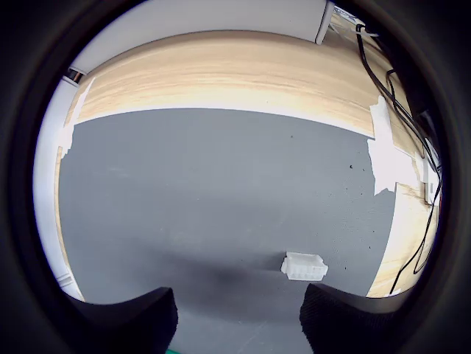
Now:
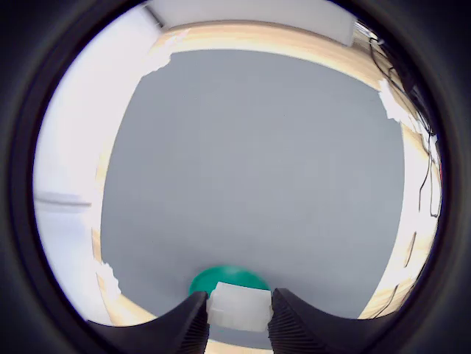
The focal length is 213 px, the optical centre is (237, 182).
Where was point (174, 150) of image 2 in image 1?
[93, 265]
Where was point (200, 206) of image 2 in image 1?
hidden
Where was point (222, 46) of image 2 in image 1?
[103, 116]
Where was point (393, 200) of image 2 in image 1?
hidden
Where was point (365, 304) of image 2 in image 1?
out of view
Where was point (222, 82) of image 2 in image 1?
[101, 190]
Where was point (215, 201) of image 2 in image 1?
hidden
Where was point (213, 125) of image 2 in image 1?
[106, 249]
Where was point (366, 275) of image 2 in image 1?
out of view
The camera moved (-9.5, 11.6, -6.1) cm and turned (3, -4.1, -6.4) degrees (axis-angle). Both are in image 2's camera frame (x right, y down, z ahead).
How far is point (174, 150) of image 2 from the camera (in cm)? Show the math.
Same point in image 1: (93, 265)
Lens distortion: too large to triangulate
Depth ≈ 21.2 cm
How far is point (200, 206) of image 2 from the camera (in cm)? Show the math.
Same point in image 1: hidden, so can't triangulate
Depth ≈ 20.1 cm
